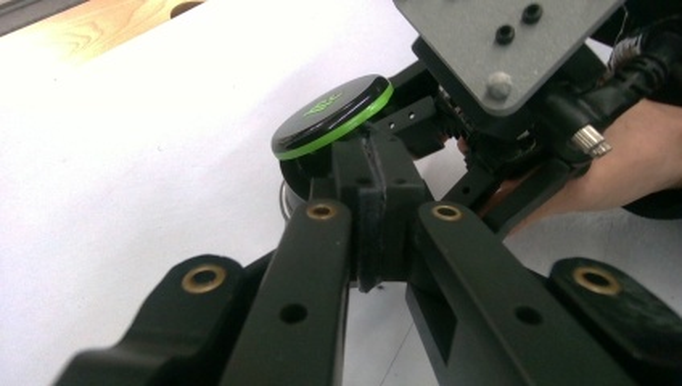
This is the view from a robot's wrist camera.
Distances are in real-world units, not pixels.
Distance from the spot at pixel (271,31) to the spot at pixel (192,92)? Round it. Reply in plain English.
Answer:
They're about 0.10 meters apart.
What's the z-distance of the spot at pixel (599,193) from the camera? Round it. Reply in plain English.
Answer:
Roughly 0.15 meters from the viewpoint.
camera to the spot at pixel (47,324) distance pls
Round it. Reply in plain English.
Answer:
0.17 meters from the camera.
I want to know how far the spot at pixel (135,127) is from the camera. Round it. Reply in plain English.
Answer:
I'd say 0.23 meters.
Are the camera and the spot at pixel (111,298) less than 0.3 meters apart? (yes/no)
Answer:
yes
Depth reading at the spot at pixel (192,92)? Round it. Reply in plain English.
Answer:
That's 0.26 meters.
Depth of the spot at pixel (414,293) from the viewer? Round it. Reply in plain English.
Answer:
0.09 meters or so.
